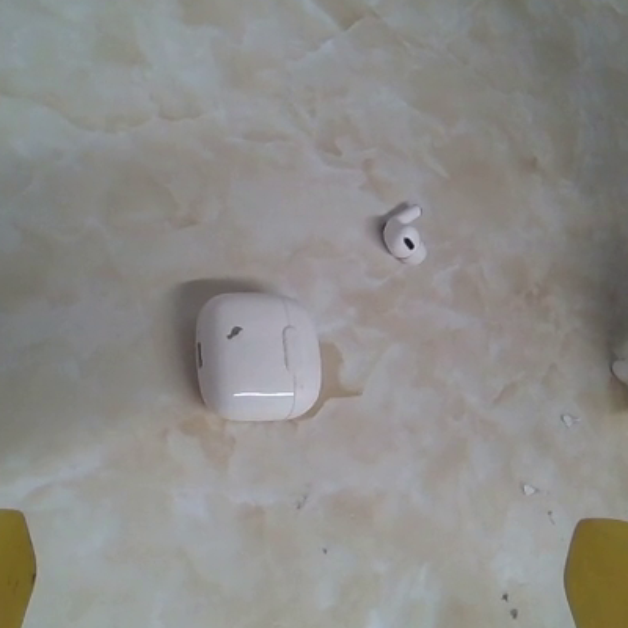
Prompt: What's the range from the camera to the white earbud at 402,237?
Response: Depth: 28.0 cm.

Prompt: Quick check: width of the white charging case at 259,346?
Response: 4.3 cm wide.

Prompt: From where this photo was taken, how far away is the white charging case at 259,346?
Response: Maybe 21.1 cm.

